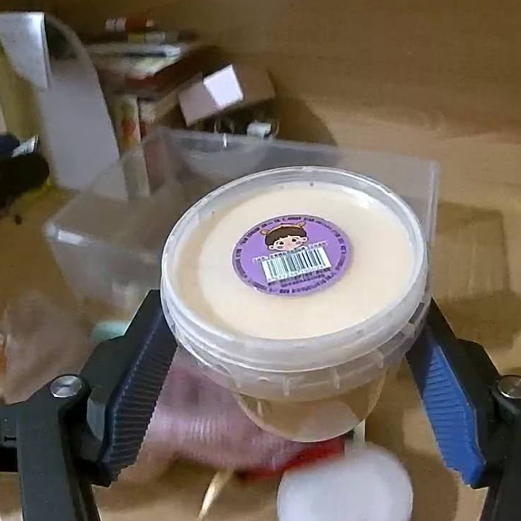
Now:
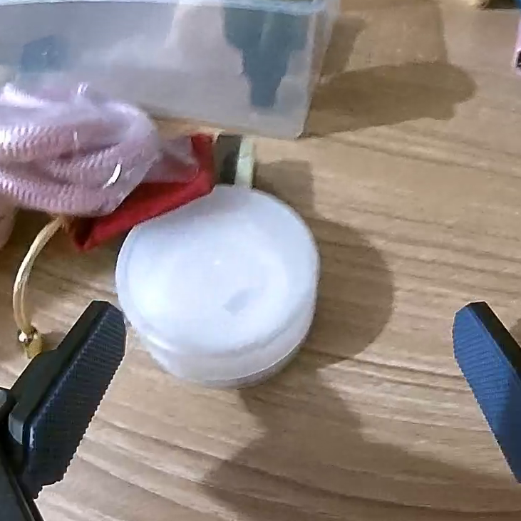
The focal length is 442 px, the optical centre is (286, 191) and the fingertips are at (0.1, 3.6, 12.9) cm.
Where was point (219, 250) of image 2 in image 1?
[347, 491]
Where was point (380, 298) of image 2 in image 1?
[448, 503]
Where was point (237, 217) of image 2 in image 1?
[359, 467]
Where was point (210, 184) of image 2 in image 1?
[341, 445]
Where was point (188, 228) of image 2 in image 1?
[325, 475]
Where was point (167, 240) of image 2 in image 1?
[310, 484]
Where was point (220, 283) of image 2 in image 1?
[349, 513]
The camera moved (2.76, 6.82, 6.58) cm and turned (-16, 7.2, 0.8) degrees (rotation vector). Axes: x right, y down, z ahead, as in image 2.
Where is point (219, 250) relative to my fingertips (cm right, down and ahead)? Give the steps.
In image 1: (347, 491)
Lens distortion: too large to triangulate
Depth by eye ~ 13.6 cm
Right of the camera = (x - centre x) * depth / focal length = (219 - 286) * 13.6 / 442 = -2.1 cm
Down from the camera = (y - centre y) * depth / focal length = (250 - 191) * 13.6 / 442 = 1.8 cm
From the fingertips = (right, down, depth) - fingertips = (-2.1, 1.8, 13.6) - (0.1, 3.6, 12.9) = (-2.2, -1.8, 0.7) cm
Between the fingers? maybe
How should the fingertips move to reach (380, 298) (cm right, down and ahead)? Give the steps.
In image 1: (448, 503)
Lens distortion: too large to triangulate
Depth by eye ~ 15.9 cm
Right of the camera ~ 3.5 cm
Down from the camera ~ 4.0 cm
From the fingertips = (right, down, depth) - fingertips = (3.5, 4.0, 15.9) - (0.1, 3.6, 12.9) = (3.4, 0.4, 3.0) cm
Between the fingers? no
